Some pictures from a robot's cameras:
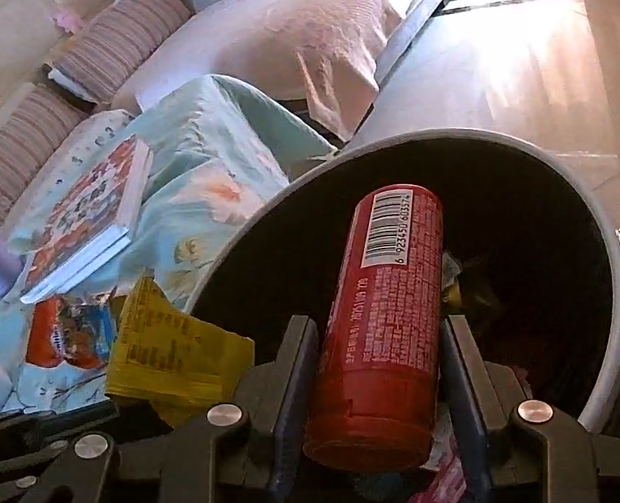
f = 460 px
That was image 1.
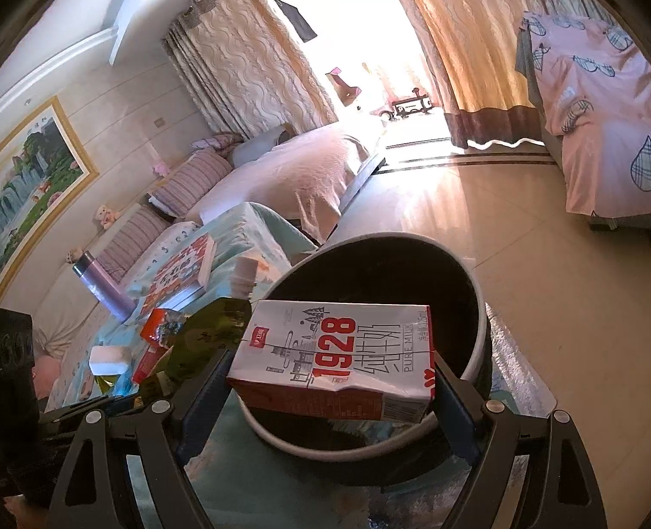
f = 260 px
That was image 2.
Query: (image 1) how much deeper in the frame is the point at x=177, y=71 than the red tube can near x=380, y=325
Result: It's 50.7 inches farther away.
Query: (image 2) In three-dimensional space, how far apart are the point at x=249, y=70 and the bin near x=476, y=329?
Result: ~96.2 inches
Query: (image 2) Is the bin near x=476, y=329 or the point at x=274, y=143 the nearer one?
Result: The nearer one is the bin near x=476, y=329.
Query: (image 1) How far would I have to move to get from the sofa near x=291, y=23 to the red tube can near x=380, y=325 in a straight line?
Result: That's roughly 43.4 inches.
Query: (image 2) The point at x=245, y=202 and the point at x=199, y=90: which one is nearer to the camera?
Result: The point at x=245, y=202 is nearer.
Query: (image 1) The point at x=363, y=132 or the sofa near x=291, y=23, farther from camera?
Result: The point at x=363, y=132 is the more distant one.
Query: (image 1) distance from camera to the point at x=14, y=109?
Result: I'd say 70.2 inches.
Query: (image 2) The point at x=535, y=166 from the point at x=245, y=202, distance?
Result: Around 56.3 inches, point to point.
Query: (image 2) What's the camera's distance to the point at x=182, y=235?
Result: I'd say 59.3 inches.
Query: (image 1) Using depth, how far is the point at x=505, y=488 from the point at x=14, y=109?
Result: It comes to 93.4 inches.
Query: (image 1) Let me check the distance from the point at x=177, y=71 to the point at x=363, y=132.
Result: Best guess: 27.0 inches.
